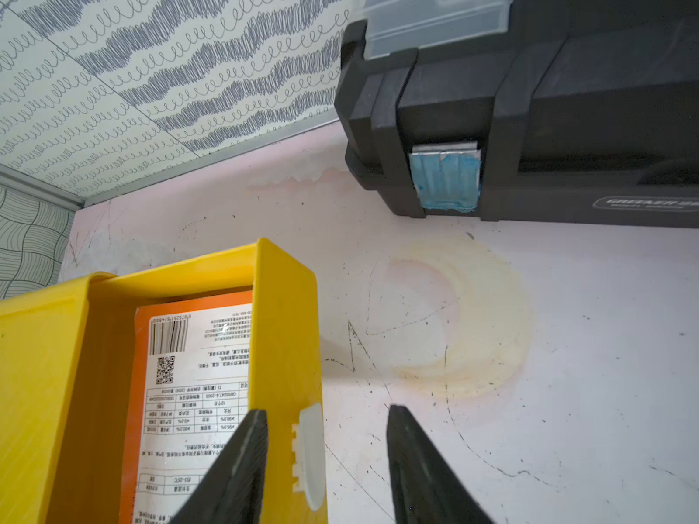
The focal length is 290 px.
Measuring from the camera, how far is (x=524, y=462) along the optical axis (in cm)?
25.2

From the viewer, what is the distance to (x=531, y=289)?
28.4cm

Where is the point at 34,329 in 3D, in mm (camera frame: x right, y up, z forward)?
(-199, -40, 168)

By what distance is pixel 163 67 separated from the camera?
366mm

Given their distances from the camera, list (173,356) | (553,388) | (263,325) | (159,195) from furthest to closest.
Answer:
(159,195), (553,388), (173,356), (263,325)

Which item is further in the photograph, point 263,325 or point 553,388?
point 553,388

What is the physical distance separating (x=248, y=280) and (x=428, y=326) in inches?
7.58

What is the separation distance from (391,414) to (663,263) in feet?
0.955

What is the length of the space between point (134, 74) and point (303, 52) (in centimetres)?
23.5

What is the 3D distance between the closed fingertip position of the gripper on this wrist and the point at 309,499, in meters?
0.063

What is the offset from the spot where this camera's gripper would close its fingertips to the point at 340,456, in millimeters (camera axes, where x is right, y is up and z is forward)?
(-3, -135, 205)

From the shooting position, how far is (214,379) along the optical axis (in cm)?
18.2

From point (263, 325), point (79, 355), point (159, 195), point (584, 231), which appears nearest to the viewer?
point (263, 325)

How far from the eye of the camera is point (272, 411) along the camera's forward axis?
4.73 inches

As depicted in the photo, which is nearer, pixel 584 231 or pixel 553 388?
pixel 553 388

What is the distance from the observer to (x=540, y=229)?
29.4 centimetres

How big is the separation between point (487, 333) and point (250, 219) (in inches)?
13.06

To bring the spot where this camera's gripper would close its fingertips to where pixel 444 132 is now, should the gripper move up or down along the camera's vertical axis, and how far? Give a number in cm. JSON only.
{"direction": "up", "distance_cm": 12.7}

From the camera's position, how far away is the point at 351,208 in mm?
373

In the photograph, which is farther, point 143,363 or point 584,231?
point 584,231

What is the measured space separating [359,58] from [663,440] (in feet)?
1.071

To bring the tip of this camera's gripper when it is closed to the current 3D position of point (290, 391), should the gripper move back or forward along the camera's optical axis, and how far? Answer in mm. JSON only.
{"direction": "forward", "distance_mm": 40}

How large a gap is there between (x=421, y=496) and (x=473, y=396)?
23.4 centimetres

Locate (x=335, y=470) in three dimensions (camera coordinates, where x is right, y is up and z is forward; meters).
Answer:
(-0.015, -0.195, 0.299)

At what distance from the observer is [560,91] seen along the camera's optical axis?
6.02 inches

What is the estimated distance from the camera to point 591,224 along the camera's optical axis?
0.924ft

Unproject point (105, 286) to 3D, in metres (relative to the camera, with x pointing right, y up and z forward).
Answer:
(-0.148, -0.014, 0.166)
